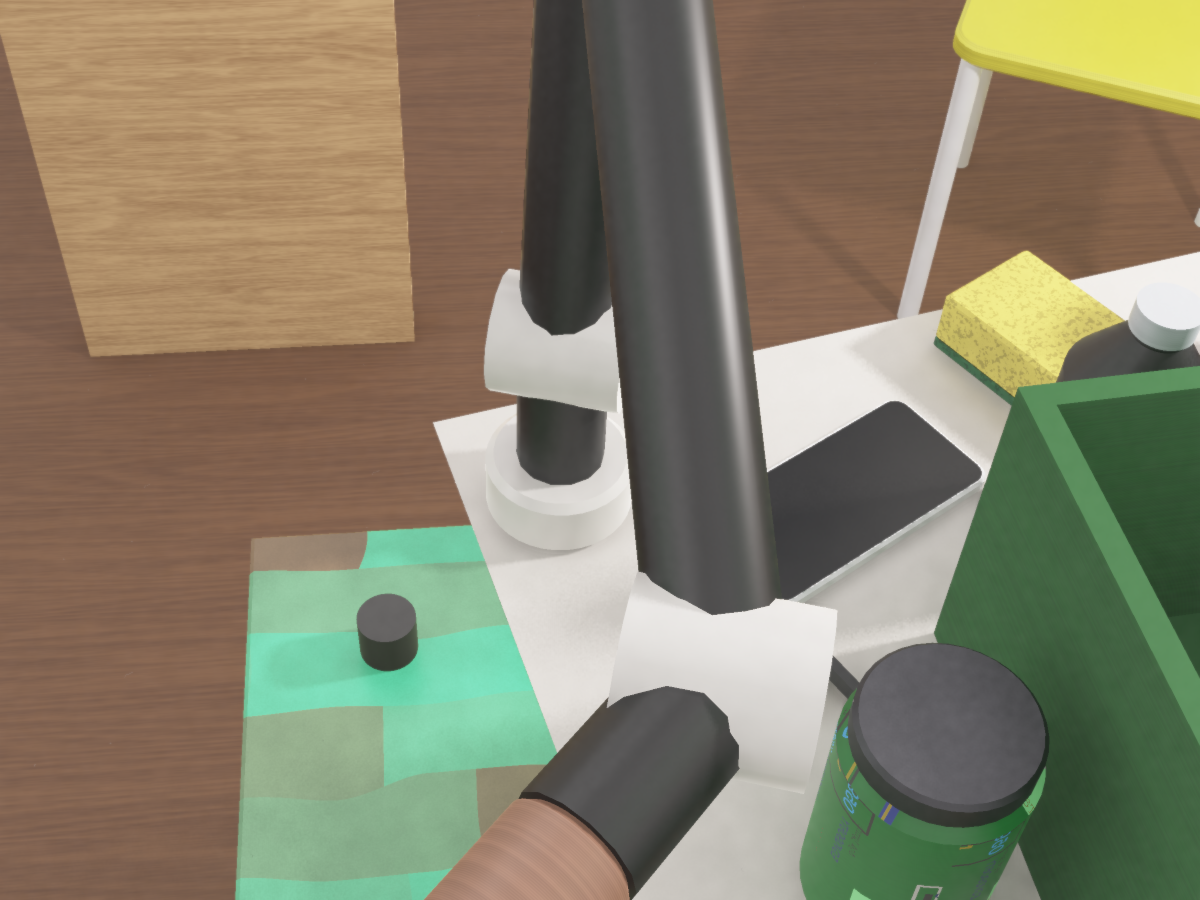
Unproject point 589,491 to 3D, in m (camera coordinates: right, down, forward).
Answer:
(-0.005, 0.020, 0.765)

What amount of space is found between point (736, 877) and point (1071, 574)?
193 mm

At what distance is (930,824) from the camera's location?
56.7cm

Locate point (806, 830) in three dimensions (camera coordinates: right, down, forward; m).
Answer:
(0.090, 0.165, 0.688)

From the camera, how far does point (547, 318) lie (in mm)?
692

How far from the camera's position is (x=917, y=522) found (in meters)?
0.797

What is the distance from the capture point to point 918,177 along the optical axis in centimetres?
246.4

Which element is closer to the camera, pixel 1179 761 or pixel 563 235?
pixel 1179 761

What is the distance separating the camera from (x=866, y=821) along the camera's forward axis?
1.906 ft

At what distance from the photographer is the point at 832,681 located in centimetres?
73.2

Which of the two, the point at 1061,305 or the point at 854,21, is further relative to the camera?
the point at 854,21

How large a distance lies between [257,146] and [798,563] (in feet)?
4.282

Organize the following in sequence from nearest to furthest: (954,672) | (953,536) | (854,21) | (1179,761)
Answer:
(1179,761) < (954,672) < (953,536) < (854,21)

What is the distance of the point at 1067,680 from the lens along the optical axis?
0.620 metres

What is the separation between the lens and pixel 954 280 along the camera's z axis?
90.83 inches

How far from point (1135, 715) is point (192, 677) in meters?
1.406

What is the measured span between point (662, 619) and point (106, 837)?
1366 mm
